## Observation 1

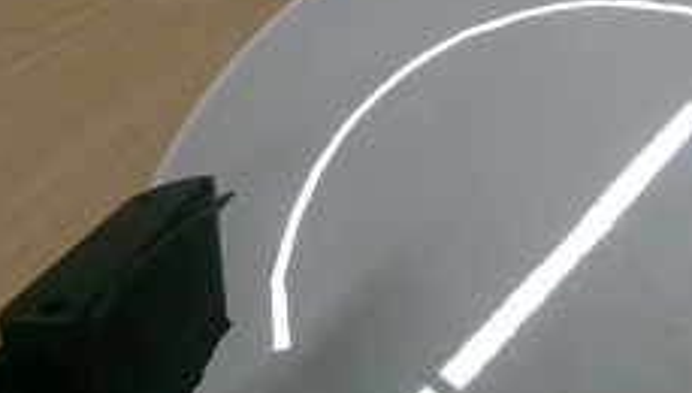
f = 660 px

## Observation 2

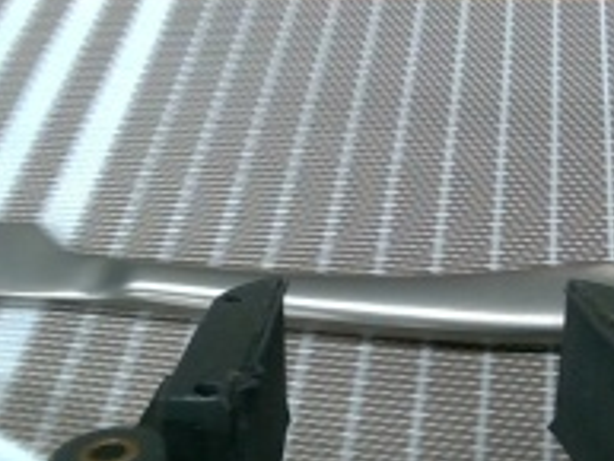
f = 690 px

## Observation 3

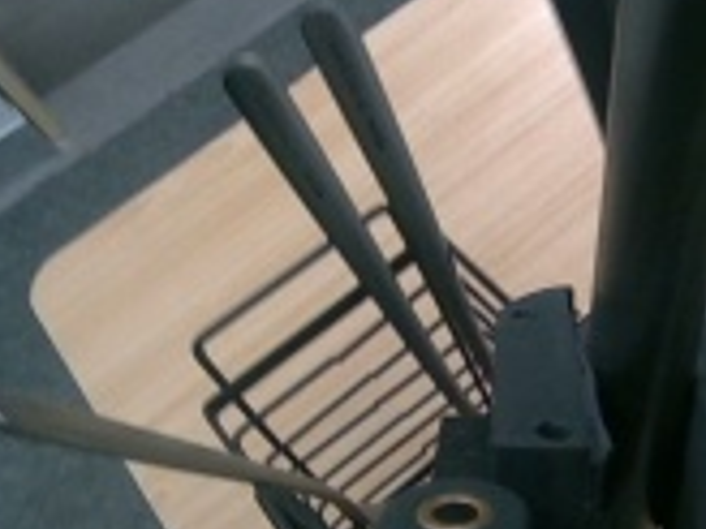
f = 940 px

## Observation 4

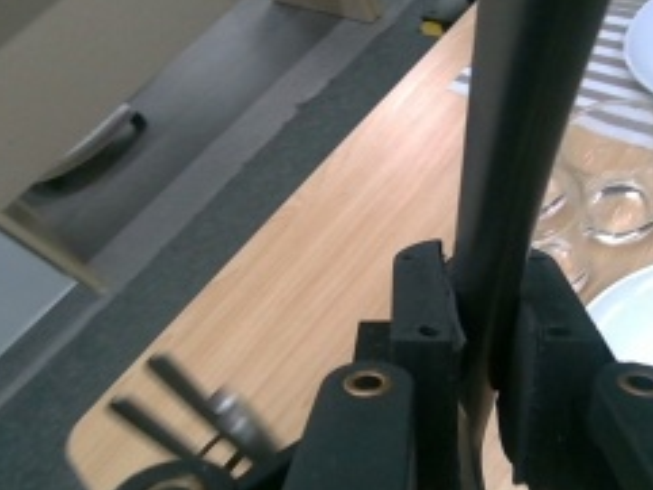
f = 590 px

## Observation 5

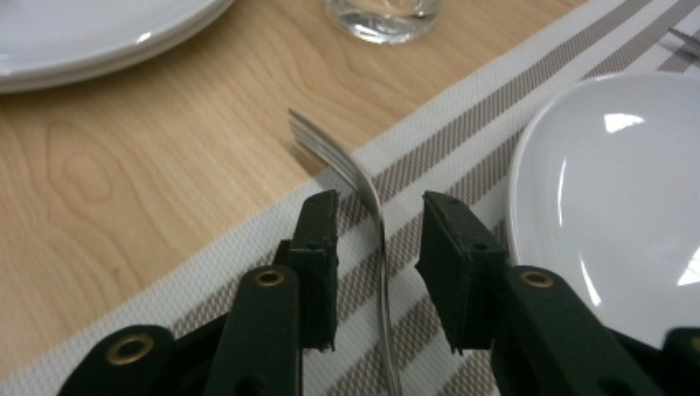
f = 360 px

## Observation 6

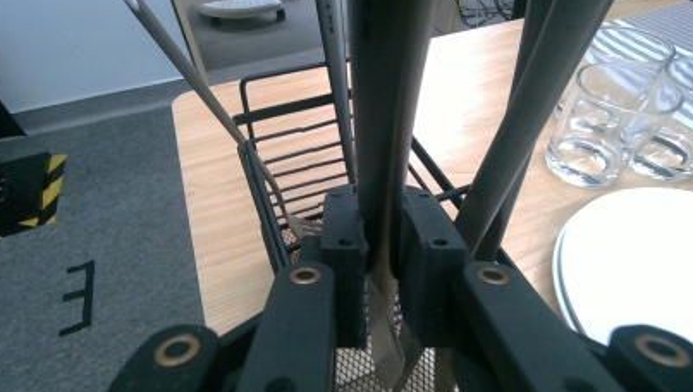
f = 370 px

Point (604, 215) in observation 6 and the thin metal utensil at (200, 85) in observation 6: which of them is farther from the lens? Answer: point (604, 215) in observation 6
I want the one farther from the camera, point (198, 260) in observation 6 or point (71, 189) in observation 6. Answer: point (71, 189) in observation 6
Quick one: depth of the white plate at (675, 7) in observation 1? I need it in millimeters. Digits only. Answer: 143
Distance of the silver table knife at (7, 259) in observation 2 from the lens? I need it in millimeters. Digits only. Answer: 172
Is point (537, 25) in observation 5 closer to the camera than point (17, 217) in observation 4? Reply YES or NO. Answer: YES
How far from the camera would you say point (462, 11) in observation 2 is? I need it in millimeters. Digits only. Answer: 199
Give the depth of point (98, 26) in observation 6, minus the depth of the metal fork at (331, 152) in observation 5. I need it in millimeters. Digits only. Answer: 1078
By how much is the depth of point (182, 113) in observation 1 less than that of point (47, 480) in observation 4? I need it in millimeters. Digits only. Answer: 1183
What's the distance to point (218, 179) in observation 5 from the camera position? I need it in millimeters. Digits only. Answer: 136
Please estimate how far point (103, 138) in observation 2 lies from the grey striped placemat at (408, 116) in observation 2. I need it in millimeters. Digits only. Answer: 81
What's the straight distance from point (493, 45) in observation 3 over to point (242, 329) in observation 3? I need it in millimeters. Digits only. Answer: 204
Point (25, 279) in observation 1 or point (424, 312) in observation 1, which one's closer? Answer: point (424, 312) in observation 1
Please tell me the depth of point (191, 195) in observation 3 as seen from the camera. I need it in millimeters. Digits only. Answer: 517
